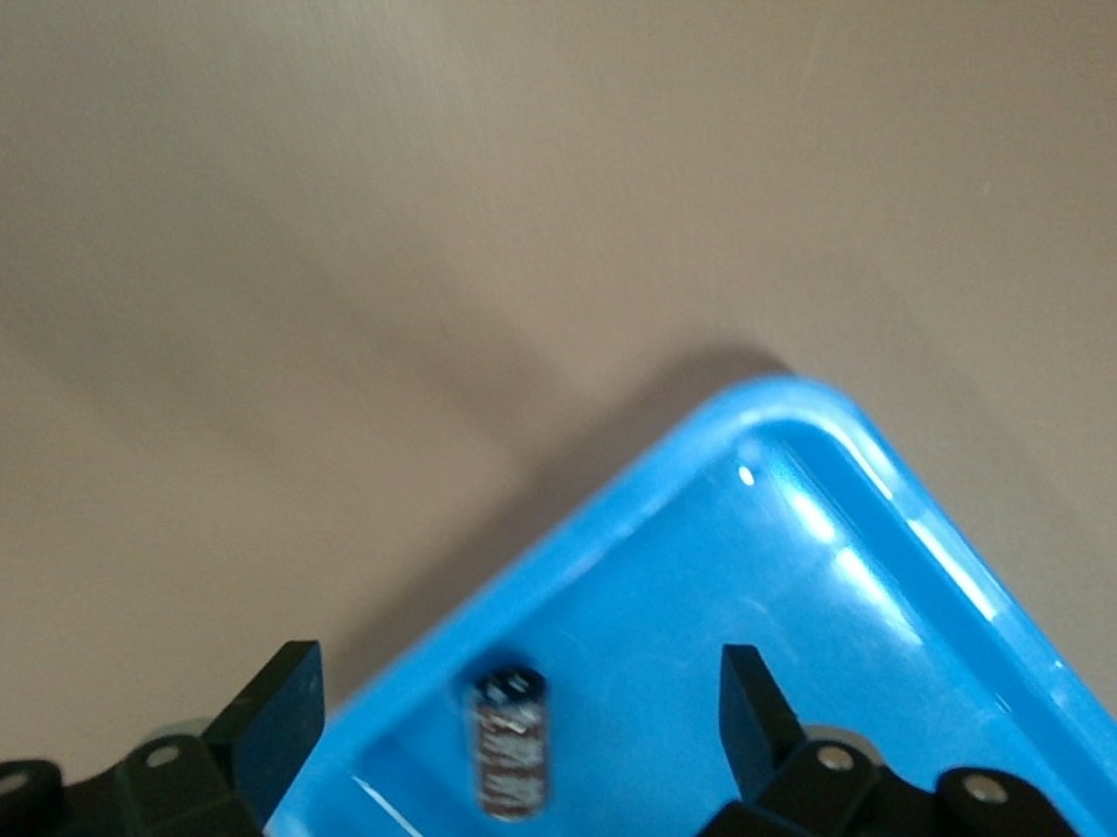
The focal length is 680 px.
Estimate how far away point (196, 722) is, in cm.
26.8
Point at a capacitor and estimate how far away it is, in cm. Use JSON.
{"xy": [508, 741], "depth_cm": 23.2}
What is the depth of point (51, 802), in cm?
9.8
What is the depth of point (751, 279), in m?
0.238
